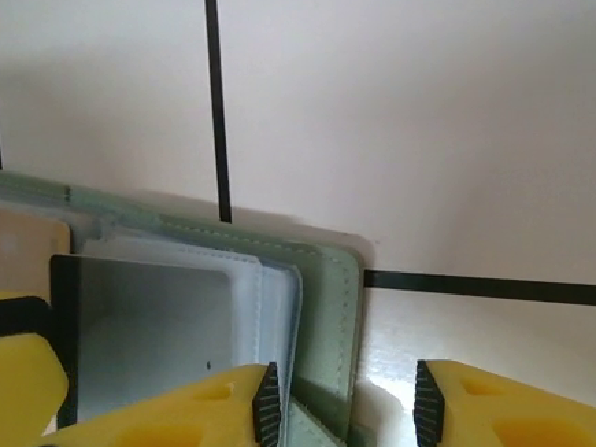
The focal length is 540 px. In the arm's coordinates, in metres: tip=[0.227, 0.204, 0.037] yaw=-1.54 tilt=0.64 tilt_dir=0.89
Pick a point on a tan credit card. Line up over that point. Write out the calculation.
Tan credit card: at (4, 247)
Going straight down, the gripper lands at: (410, 340)
Gap right in the picture: about -0.137 m
Gap up in the picture: about 0.013 m
Picture right, in the arm's axes = (cos(yaw), sin(yaw)) = (cos(-1.54), sin(-1.54)) = (0.031, -1.000)
Picture up, in the arm's axes = (-sin(yaw), cos(yaw)) = (1.000, 0.031)
Move = gap right * picture right + gap up * picture up = -0.137 * (0.031, -1.000) + 0.013 * (1.000, 0.031) = (0.009, 0.137) m
Target = tip + move = (0.227, 0.204) + (0.009, 0.137) = (0.236, 0.341) m
Distance to move = sqrt(0.009^2 + 0.137^2) = 0.137 m
Lined up before moving (within 0.02 m)? 0.137 >= 0.02, so no
